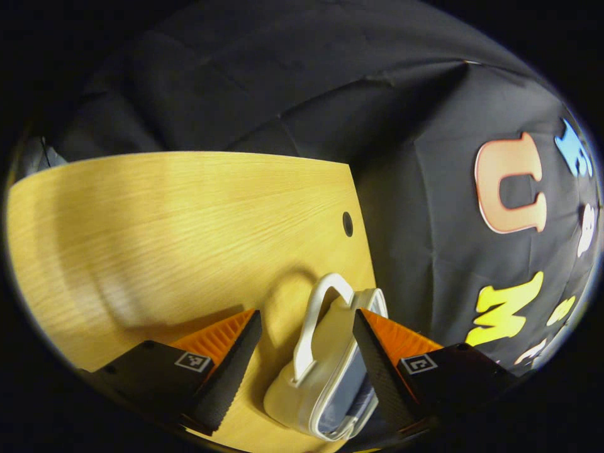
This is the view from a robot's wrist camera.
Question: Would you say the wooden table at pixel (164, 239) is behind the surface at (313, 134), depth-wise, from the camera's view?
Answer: No

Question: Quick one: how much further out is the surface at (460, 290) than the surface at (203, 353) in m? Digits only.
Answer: 0.334

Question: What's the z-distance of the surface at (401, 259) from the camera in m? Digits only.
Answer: 0.467

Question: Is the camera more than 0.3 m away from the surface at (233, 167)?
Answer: No

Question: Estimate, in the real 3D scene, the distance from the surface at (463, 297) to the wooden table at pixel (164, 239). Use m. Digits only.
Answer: 0.668

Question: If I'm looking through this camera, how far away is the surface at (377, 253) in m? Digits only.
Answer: 0.497

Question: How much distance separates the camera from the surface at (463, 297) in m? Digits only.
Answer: 0.403

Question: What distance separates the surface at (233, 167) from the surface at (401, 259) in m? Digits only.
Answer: 0.472

